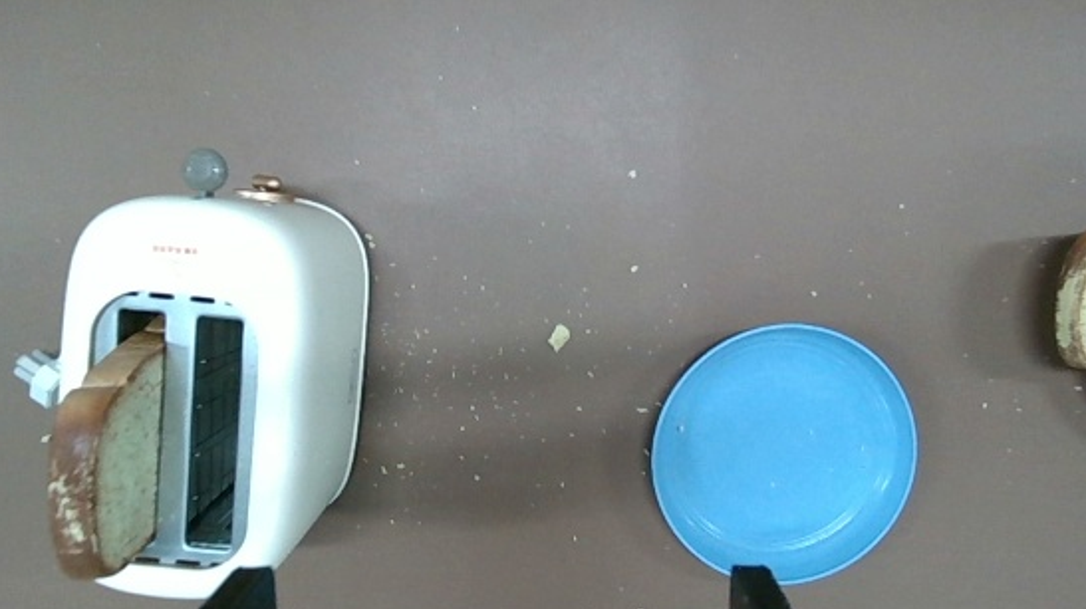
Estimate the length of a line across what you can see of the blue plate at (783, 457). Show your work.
Actual span ≈ 19.5 cm
Edge pixels: (655, 428), (913, 474)
Span in the image = √((913 − 655)² + (474 − 428)²) = 262 px
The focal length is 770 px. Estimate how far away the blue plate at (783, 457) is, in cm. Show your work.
Depth = focal length × actual span ÷ span in the image = 770 × 19.5 ÷ 262 = 57.3 cm
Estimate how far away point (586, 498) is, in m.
0.586
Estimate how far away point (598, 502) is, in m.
0.587
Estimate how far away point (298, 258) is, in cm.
41.7
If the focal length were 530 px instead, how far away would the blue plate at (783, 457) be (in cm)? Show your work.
Depth = focal length × actual span ÷ span in the image = 530 × 19.5 ÷ 262 = 39.4 cm
